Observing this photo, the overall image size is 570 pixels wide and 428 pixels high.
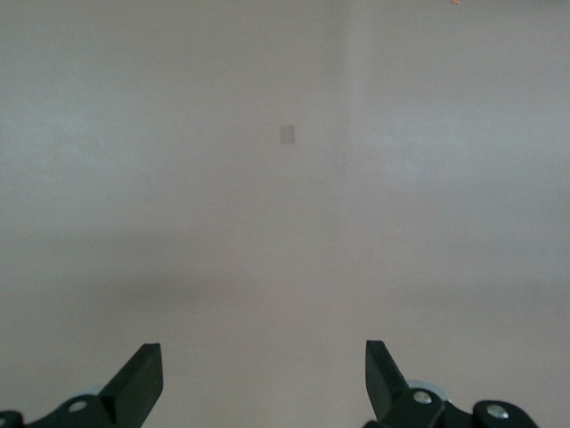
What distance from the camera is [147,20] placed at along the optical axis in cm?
52.0

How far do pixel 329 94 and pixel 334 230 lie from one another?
0.22 m

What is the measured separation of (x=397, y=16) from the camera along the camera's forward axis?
0.53 m

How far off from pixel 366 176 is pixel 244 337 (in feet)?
1.11

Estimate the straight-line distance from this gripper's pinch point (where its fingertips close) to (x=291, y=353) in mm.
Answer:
463

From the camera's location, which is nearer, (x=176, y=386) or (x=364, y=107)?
(x=364, y=107)

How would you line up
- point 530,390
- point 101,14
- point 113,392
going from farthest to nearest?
point 530,390 > point 101,14 > point 113,392

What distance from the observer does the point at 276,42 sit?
0.53 metres

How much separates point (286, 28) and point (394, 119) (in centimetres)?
22.0

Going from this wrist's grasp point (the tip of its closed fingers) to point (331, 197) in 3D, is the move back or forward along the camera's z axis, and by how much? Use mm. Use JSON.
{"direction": "forward", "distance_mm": 400}

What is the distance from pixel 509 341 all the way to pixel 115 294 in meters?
0.69

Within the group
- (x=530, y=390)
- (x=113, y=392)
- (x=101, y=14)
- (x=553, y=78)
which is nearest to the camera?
(x=113, y=392)

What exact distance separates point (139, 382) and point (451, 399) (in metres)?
0.65

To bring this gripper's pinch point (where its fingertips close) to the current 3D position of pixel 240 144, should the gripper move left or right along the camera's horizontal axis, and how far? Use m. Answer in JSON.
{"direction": "left", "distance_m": 0.064}

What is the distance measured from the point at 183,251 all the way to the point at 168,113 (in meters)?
0.22

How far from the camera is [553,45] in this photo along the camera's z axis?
0.55 m

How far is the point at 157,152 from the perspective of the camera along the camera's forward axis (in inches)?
21.45

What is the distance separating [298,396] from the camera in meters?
0.60

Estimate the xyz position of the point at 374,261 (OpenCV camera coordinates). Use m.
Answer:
(0.146, 0.074, 0.580)

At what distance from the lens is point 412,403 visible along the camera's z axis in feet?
0.34

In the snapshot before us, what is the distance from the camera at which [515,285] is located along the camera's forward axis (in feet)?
1.95

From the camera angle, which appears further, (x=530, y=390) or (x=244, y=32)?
(x=530, y=390)

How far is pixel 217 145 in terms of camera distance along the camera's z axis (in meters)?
0.55

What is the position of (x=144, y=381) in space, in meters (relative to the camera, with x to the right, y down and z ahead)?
(-0.055, 0.063, 0.132)

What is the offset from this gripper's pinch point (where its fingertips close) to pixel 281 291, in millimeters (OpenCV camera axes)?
(0, 61, 417)

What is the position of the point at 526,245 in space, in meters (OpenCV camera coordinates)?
(0.410, 0.048, 0.586)

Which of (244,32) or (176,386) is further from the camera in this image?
(176,386)
